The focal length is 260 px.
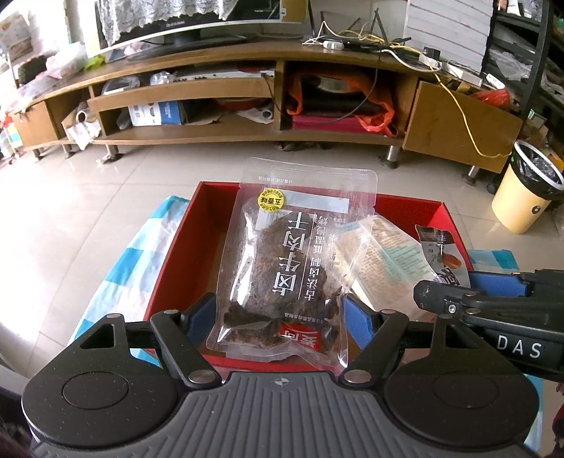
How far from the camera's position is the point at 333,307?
14.2 centimetres

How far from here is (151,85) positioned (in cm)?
66.9

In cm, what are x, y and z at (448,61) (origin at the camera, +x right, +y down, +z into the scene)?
(60.8, -64.6, 65.0)

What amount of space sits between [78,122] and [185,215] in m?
1.078

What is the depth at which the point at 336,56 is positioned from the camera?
1.913 feet

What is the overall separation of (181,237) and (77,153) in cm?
131.0

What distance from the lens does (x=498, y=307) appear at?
8.0cm

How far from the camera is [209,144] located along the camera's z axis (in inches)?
37.44

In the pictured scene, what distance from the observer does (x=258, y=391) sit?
55 mm

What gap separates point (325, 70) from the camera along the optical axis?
671mm

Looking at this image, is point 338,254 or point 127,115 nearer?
point 338,254

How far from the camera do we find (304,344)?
137 millimetres

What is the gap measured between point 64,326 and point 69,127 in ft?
2.876

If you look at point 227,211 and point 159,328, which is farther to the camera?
point 227,211

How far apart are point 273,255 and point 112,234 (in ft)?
2.322

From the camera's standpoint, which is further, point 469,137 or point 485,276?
point 469,137

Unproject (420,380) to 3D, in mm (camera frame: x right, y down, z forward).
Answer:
(35, 36, 53)

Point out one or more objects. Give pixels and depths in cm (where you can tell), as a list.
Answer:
- yellow waste bin (525, 197)
- clear beef jerky bag (292, 261)
- clear bread pack (387, 261)
- red box (176, 261): 21.4 cm
- long wooden TV stand (246, 95): 65.0 cm
